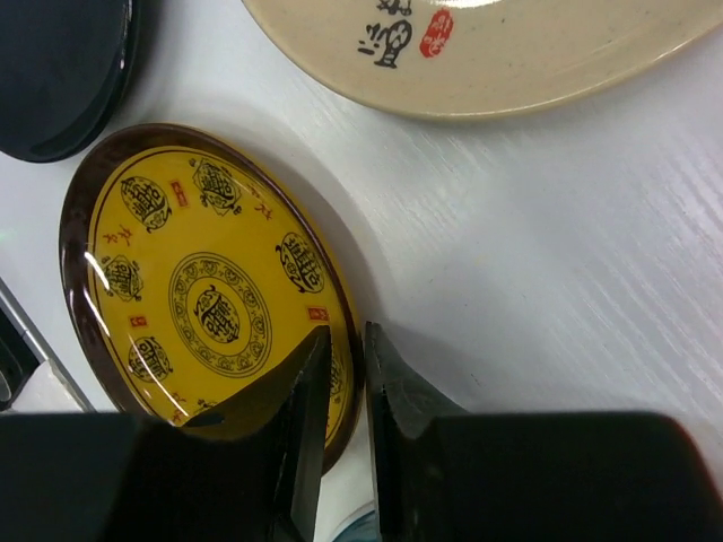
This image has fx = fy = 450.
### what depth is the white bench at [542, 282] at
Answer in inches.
4.8

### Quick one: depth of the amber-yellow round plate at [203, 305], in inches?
7.0

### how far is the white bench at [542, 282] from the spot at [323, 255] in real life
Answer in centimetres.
6.6

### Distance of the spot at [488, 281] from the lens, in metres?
0.130

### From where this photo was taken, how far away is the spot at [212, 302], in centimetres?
17.5

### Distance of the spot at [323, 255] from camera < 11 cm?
No

